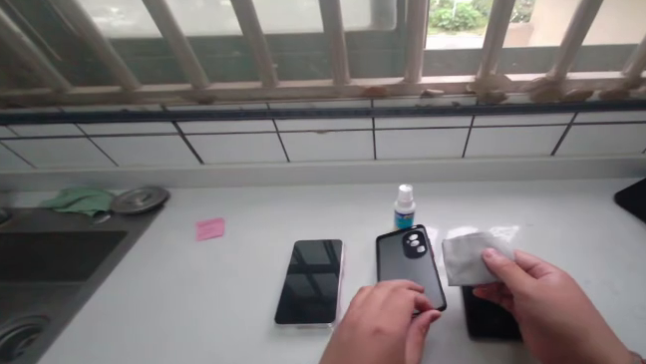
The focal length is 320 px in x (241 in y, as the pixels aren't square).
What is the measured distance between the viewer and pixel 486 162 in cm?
51.4

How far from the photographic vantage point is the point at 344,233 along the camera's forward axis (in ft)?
1.557

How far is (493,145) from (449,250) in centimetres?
28.4

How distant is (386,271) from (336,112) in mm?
304

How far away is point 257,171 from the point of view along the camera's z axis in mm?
589

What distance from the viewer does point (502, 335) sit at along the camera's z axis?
1.026ft

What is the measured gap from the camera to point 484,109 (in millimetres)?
439

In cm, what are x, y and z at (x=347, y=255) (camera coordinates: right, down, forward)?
(3.6, 13.6, 43.8)

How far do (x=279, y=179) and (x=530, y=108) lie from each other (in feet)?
1.420

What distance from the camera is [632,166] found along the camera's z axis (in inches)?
18.41

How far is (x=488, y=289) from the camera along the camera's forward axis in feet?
1.076

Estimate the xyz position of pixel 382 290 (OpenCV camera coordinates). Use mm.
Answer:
(57, 138, 295)

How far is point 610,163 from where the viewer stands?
47.6 centimetres

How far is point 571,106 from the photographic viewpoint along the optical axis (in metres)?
0.416

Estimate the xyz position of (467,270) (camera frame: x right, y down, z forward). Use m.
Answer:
(0.150, 0.123, 0.309)

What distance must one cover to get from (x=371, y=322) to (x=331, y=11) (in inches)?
17.31
